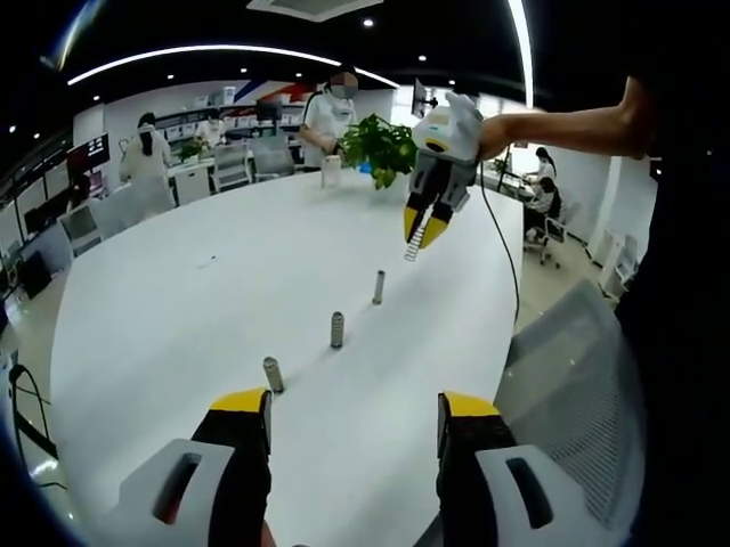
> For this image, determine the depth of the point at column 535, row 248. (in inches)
roughly 107.7 in
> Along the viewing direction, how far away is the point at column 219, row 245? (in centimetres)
roughly 52.0 cm
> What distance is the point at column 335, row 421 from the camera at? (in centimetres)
roughly 22.8 cm
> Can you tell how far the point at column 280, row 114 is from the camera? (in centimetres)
roughly 310.5 cm
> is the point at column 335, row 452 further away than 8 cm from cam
yes
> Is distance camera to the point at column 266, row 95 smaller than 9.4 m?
yes
